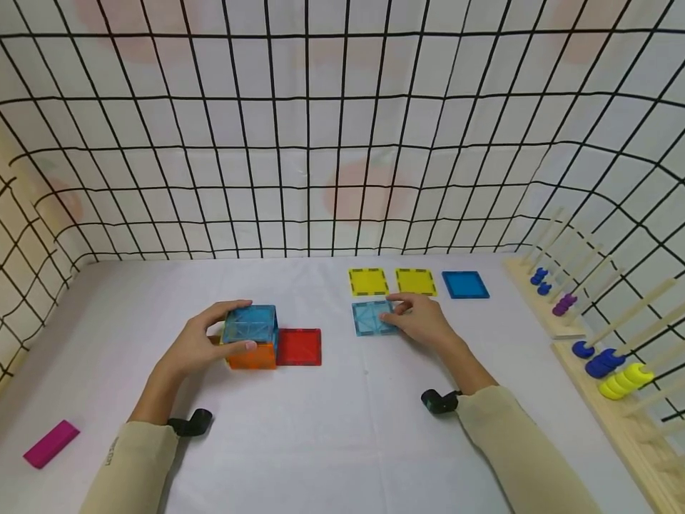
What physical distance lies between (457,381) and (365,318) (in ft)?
0.639

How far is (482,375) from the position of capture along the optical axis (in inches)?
19.53

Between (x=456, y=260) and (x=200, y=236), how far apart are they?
1.816ft

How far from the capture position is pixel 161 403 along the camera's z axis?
1.416 feet

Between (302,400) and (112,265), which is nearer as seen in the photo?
(302,400)

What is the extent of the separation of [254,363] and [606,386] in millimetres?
538

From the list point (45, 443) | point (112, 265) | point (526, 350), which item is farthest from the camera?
point (112, 265)

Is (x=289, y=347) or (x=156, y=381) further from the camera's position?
(x=289, y=347)

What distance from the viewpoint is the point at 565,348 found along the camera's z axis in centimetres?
62.7

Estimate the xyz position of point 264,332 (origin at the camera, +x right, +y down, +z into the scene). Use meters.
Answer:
(-0.121, 0.130, 0.521)

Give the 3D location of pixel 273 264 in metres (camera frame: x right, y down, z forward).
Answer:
(-0.150, 0.019, 0.739)

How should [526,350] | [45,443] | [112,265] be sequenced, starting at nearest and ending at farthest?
[45,443], [526,350], [112,265]

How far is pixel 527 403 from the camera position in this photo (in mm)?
577

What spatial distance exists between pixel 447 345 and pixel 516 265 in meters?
0.328

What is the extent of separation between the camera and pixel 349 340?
609 mm

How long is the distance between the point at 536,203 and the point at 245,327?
60.0 centimetres

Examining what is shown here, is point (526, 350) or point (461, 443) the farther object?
point (526, 350)

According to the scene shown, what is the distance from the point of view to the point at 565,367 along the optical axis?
1.993 ft

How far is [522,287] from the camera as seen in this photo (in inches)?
28.28

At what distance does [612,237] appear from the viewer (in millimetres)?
629

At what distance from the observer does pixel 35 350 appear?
53.4cm

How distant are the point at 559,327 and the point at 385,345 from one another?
31.2 centimetres

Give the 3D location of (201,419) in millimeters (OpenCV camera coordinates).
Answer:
(-200, 255, 468)
